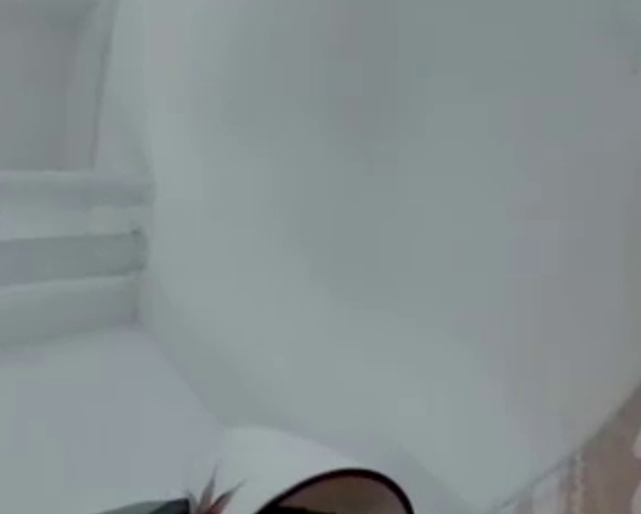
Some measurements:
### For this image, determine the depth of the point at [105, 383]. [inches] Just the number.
31.1

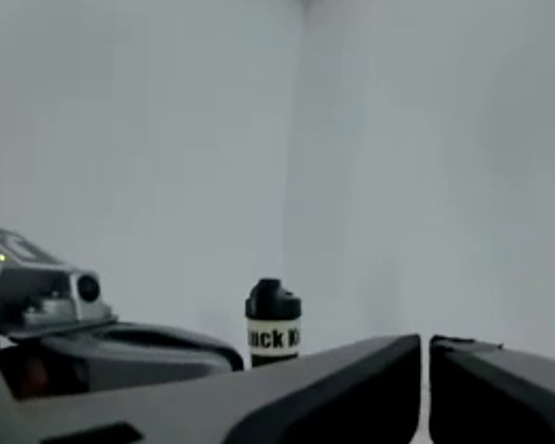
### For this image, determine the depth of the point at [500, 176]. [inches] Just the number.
17.0

